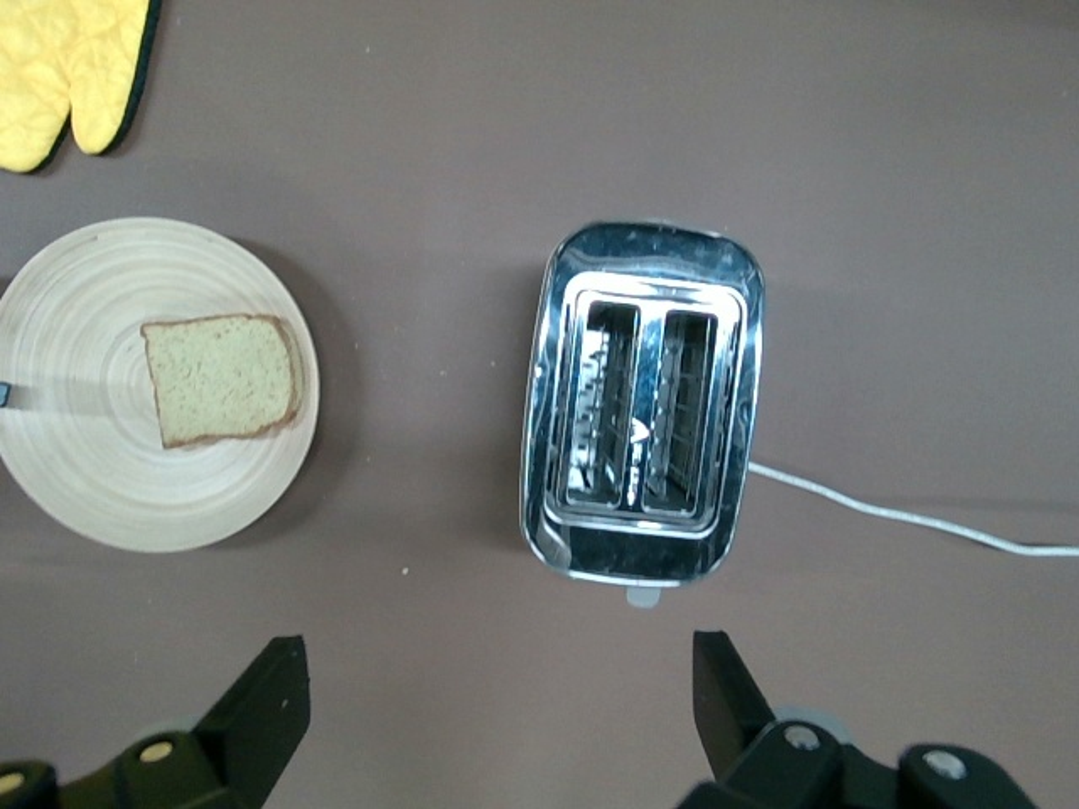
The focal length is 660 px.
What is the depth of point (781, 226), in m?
0.606
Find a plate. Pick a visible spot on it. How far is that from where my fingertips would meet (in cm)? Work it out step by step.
Where the fingertips would meet: at (500, 644), depth ≈ 16.4 cm
Plate: at (80, 437), depth ≈ 60.8 cm
Forward = object depth − fingertip depth = 60.8 − 16.4 = 44.4 cm
Right of the fingertips ≈ -42.5 cm
Down from the fingertips ≈ -3.1 cm
Straight-line distance = √(forward² + right² + down²) = √(44.4² + (-42.5)² + (-3.1)²) = 61.5 cm
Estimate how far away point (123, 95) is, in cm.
58.8
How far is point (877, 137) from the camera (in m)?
0.600
